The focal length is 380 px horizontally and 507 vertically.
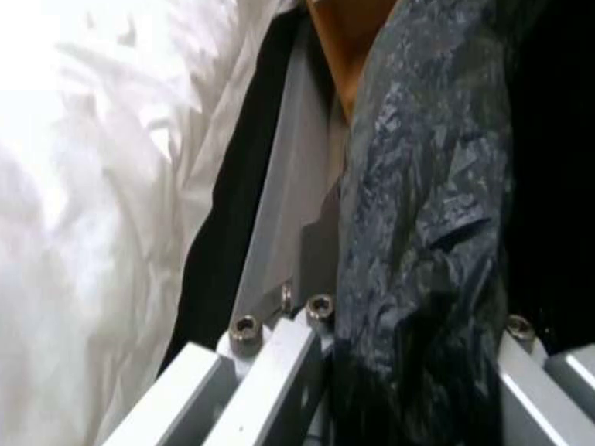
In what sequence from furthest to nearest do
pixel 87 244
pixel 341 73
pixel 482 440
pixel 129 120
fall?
pixel 341 73, pixel 129 120, pixel 87 244, pixel 482 440

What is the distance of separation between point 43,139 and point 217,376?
0.267 meters

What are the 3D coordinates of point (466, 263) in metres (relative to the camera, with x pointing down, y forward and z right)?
(0.006, 0.078, 0.036)

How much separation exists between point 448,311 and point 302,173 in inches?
28.29

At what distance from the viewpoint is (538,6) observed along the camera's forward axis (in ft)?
0.354

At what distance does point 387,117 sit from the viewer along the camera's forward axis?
0.094m

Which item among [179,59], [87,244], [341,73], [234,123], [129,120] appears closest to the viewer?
[87,244]

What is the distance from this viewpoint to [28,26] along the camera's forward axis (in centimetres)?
31.2

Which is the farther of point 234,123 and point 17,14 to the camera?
point 234,123

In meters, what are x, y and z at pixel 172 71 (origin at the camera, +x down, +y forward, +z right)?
(-0.126, 0.422, -0.137)

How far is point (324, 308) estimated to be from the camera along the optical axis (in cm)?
9.9

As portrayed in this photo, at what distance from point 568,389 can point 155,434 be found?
0.082 metres

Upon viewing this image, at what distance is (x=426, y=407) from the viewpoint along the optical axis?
3.01 inches

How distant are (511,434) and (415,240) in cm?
3.4

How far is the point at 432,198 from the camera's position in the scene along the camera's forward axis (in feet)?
0.276

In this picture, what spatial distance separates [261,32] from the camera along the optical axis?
67.9 cm

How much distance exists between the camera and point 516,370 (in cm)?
7.3

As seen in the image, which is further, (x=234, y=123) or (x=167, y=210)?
(x=234, y=123)

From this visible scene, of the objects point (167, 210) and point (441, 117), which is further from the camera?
point (167, 210)

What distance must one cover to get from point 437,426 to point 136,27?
0.421 metres

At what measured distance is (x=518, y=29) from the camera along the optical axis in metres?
0.108

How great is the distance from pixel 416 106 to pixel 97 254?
0.877 feet

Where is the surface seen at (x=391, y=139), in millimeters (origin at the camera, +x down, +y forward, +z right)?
(-15, 91, 23)
